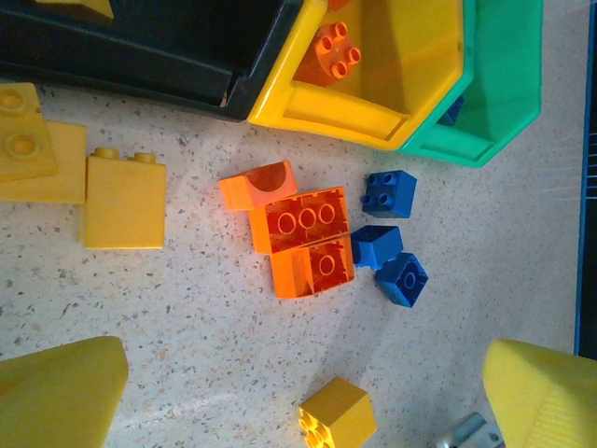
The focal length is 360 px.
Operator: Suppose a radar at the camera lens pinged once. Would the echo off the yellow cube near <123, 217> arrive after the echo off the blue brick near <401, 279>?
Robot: No.
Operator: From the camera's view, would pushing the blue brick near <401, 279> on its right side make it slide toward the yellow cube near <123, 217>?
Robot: Yes.
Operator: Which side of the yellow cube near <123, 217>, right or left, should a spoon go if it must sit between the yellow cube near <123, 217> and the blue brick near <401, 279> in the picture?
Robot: Right.
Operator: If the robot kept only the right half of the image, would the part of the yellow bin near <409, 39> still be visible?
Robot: Yes.
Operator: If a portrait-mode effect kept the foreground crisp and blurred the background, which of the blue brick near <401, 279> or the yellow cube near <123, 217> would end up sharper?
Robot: The yellow cube.
